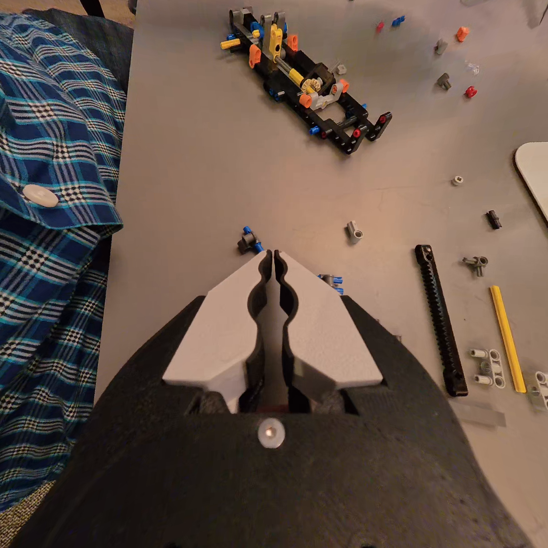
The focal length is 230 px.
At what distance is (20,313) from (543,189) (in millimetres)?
382

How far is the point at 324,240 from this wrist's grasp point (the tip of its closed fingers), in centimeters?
4.6

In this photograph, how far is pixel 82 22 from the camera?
0.242 metres

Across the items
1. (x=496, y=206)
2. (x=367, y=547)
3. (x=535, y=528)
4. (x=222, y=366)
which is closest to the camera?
(x=367, y=547)

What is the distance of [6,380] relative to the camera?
0.363 ft

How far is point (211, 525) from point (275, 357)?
4.27 inches

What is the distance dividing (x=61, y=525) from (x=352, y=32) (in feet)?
1.346

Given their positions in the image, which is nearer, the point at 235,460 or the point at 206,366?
the point at 235,460

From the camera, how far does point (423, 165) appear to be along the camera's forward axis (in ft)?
0.684

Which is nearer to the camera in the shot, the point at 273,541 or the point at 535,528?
the point at 273,541

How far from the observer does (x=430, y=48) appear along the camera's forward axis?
26.6 centimetres

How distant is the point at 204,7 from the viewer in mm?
253

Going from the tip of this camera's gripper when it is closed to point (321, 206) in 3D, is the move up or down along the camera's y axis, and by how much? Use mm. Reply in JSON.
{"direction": "up", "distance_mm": 39}

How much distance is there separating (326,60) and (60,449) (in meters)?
0.408

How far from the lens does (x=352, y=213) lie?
0.609ft

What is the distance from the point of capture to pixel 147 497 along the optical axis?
0.134 ft

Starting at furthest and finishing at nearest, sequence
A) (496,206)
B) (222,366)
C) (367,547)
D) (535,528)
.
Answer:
(496,206) > (535,528) > (222,366) > (367,547)

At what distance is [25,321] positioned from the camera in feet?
0.350

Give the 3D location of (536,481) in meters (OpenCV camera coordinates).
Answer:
(0.155, 0.123, 0.135)

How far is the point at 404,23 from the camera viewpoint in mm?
278

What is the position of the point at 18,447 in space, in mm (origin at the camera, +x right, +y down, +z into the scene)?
(-161, 110, 146)

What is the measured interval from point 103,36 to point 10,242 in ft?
0.965

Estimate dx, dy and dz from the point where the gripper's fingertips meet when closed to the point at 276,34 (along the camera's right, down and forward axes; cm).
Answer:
(0.2, -20.1, 5.5)

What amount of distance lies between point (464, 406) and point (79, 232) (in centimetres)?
23.4

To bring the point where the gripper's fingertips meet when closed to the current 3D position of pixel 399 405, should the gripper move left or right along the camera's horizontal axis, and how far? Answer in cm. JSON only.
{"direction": "right", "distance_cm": 3.1}

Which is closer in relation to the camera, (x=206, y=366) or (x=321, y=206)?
(x=206, y=366)

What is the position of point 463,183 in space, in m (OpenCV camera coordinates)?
(0.169, -0.081, 0.206)
